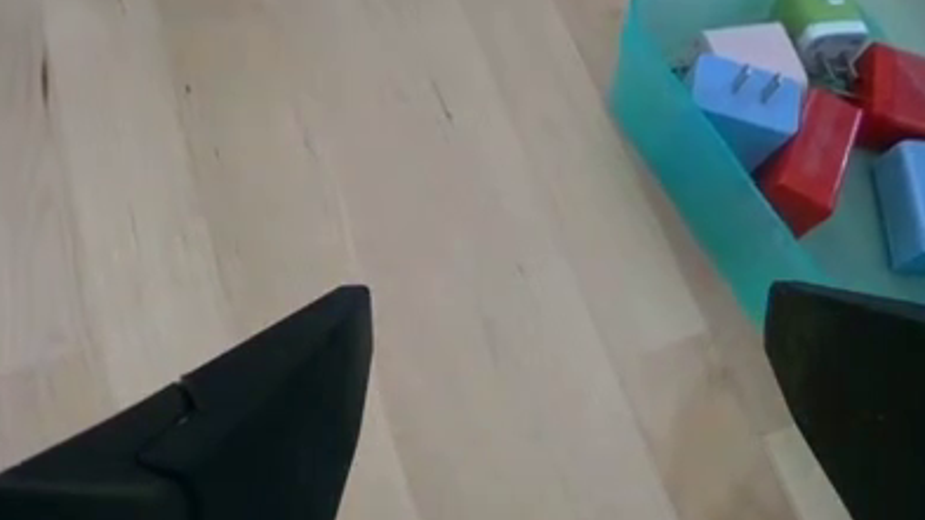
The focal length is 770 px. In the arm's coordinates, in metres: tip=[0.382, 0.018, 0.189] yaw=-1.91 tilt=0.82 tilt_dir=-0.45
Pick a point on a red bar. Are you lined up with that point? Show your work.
Red bar: at (801, 177)
Going straight down, the gripper lands at: (471, 467)
Gap right in the image ≈ 0.129 m
Gap up in the image ≈ 0.109 m
Image right, in the arm's axes = (cos(yaw), sin(yaw)) = (cos(-1.91), sin(-1.91)) = (-0.333, -0.943)
Image up, in the arm's axes = (-sin(yaw), cos(yaw)) = (0.943, -0.333)
Move = gap right · image right + gap up · image up = 0.129 · (-0.333, -0.943) + 0.109 · (0.943, -0.333) = (0.060, -0.158) m
Target = tip + move = (0.382, 0.018) + (0.060, -0.158) = (0.442, -0.140) m
Length of the move = √(0.060² + (-0.158)²) = 0.169 m
Lined up (within 0.02 m)? 0.169 ≥ 0.02, so no
